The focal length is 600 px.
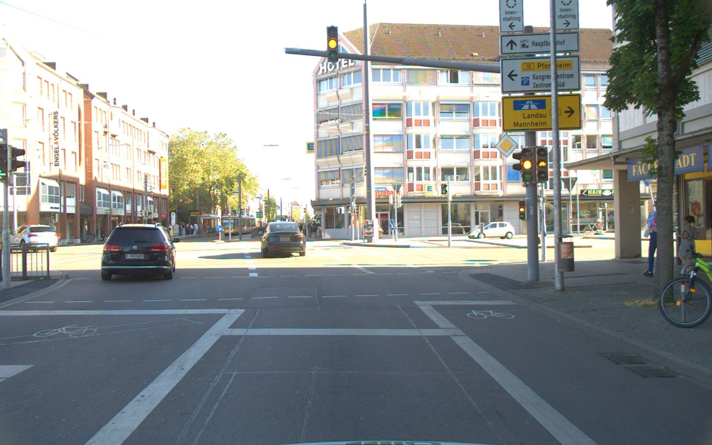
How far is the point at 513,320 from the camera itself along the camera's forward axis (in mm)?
9106

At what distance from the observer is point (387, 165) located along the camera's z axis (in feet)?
190

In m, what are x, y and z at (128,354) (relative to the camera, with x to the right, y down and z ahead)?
(-2.59, 1.44, 6.66)

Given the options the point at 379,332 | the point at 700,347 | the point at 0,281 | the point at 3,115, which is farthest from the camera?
the point at 3,115

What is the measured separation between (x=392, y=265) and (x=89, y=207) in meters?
62.3

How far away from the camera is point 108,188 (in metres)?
77.5

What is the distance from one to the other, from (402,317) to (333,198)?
169 feet

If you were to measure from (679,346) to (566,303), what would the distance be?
3.62 meters

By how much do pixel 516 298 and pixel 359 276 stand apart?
5785 mm

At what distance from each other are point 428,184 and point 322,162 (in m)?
11.0

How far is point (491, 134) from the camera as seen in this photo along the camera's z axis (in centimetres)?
5936

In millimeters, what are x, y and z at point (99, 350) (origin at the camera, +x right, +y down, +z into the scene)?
(-2964, 1426, 6775)

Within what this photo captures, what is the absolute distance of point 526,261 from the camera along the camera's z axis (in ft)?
67.6

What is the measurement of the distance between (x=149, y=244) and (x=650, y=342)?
38.5ft

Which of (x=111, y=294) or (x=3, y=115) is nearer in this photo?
(x=111, y=294)

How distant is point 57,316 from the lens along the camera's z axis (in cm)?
916

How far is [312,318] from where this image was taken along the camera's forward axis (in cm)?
919

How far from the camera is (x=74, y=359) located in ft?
20.9

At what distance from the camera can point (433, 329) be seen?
27.5 feet

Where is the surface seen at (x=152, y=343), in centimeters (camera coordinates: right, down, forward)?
(-253, 144, 725)

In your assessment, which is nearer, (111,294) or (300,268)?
(111,294)

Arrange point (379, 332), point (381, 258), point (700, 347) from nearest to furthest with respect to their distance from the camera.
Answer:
1. point (700, 347)
2. point (379, 332)
3. point (381, 258)
